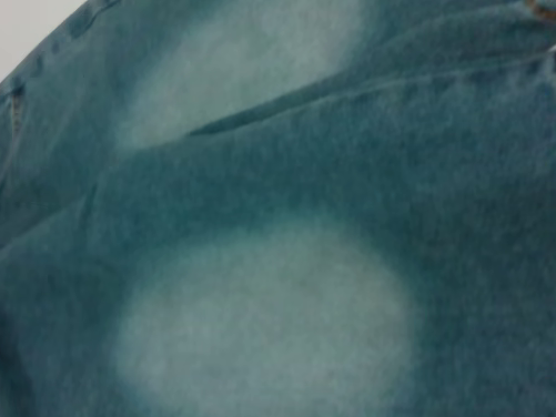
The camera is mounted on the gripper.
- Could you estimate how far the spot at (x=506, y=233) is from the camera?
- roughly 22.5 cm
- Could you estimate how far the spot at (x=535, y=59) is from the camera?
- roughly 22.0 cm
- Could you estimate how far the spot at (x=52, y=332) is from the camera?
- roughly 39.2 cm
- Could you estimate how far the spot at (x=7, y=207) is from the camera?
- roughly 45.9 cm
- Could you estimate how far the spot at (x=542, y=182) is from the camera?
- roughly 21.8 cm
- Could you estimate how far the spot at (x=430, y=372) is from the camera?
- roughly 23.5 cm
